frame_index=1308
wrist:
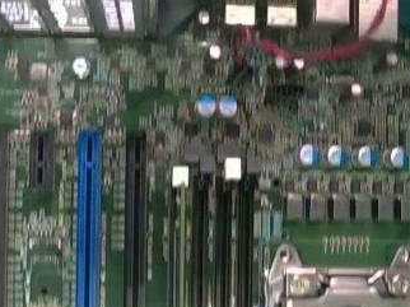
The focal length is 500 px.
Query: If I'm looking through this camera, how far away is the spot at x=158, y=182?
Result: ~222mm.
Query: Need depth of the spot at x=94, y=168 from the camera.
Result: ~213mm.
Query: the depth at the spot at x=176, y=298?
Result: ~218mm.
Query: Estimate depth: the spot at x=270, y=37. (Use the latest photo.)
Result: ~233mm.
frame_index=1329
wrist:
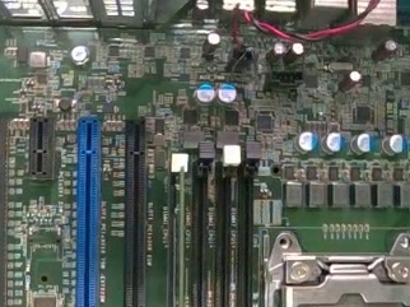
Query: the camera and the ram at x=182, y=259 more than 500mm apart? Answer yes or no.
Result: No.
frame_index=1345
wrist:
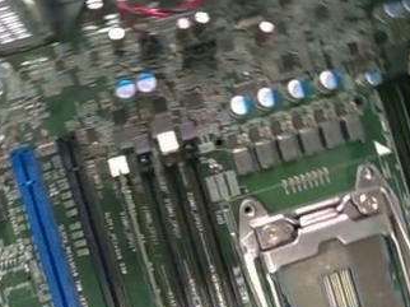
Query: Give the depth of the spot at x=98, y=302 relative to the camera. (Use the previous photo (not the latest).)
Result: ~213mm.
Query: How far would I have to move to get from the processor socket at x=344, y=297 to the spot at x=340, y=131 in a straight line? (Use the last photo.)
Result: ~74mm.
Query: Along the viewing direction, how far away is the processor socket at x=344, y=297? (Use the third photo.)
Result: ~222mm.
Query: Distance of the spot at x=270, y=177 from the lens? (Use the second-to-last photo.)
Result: ~229mm.
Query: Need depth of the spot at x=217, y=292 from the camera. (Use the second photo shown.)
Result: ~219mm.
